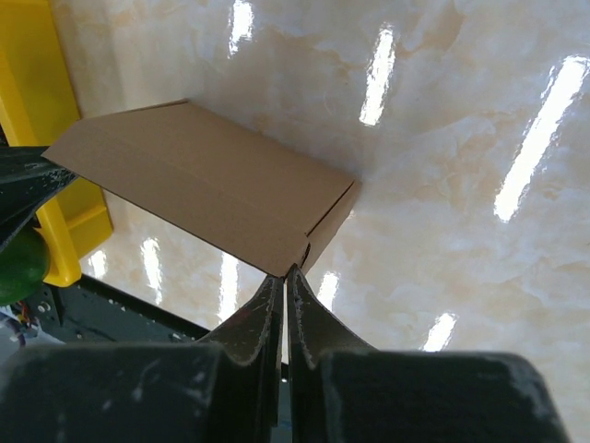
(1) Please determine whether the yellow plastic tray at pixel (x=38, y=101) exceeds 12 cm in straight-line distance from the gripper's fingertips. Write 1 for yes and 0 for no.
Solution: 1
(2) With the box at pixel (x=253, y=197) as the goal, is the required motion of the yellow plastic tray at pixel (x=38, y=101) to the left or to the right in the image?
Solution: right
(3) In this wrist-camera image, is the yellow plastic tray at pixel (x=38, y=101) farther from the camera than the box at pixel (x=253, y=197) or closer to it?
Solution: farther
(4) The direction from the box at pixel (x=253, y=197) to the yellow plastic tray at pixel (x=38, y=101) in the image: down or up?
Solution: up
